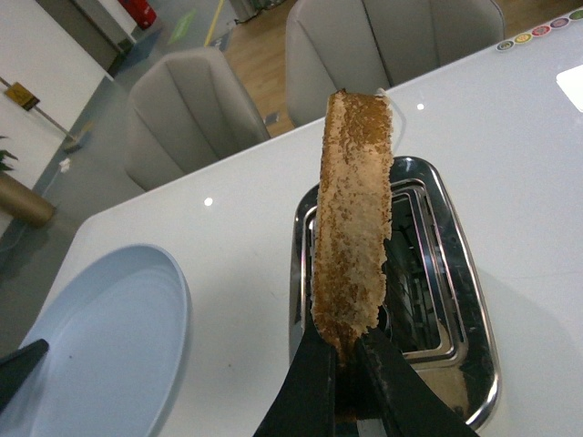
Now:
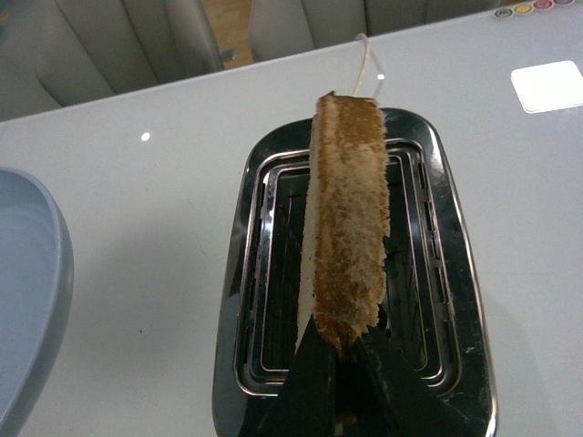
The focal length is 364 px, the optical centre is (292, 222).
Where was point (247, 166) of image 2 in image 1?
[296, 216]
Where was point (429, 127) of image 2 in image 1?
[430, 167]
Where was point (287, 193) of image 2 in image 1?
hidden
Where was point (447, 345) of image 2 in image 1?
[456, 328]
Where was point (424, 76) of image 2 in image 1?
[441, 114]
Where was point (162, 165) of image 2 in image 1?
[230, 226]
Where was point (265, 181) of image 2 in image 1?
[310, 227]
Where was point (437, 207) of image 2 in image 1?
[440, 227]
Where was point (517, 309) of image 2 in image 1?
[556, 307]
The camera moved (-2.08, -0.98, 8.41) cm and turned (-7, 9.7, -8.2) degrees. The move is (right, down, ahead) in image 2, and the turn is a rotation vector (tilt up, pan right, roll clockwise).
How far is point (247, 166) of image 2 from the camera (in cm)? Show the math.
Same point in image 1: (296, 216)
Lens distortion: small
With the camera's turn undone = (296, 216) rotated by (7, -9.7, 8.2) degrees = (238, 167)
Disparity in x = 238 - 247 = -9 px, too small to triangulate
Depth ≈ 29.1 cm
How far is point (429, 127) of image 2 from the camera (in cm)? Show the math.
Same point in image 1: (430, 167)
Lens distortion: small
With the camera's turn undone = (430, 167) rotated by (7, -9.7, 8.2) degrees = (375, 140)
Disparity in x = 375 - 429 = -54 px
Pixels from centre = 375 - 292 = 83 px
Depth = (focal length · move right - pixels from centre · move ahead) / disparity = (364 · (-2.08) - 83 · 8.41) / (-54) = (-757.12 - 698.03) / (-54) = -1455.15 / (-54) = 26.9 cm
